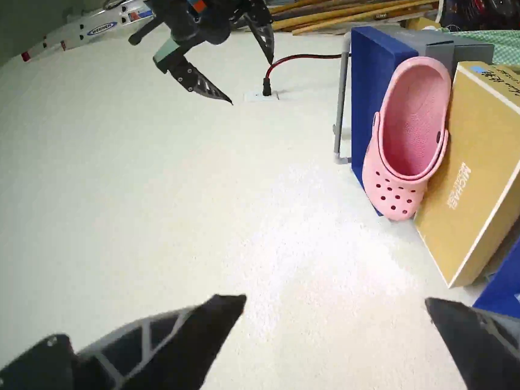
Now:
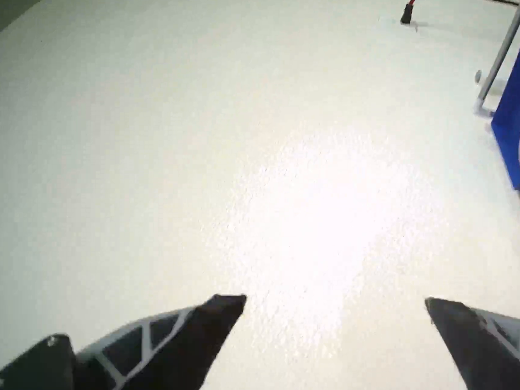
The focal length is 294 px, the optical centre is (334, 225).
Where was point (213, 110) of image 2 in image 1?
[118, 218]
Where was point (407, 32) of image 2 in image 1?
[271, 102]
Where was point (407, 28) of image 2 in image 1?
[270, 98]
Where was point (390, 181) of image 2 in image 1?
[284, 237]
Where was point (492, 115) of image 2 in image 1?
[349, 160]
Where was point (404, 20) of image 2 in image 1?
[266, 93]
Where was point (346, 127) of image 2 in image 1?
[237, 202]
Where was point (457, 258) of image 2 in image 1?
[350, 281]
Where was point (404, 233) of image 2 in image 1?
[305, 276]
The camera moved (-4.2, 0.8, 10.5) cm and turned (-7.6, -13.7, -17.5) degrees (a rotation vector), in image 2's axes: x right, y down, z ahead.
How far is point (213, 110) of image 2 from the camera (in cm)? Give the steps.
Same point in image 1: (118, 218)
Lens distortion: too large to triangulate
Depth ≈ 53.8 cm
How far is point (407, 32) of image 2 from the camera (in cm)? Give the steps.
Same point in image 1: (271, 102)
Lens distortion: too large to triangulate
Depth ≈ 77.4 cm
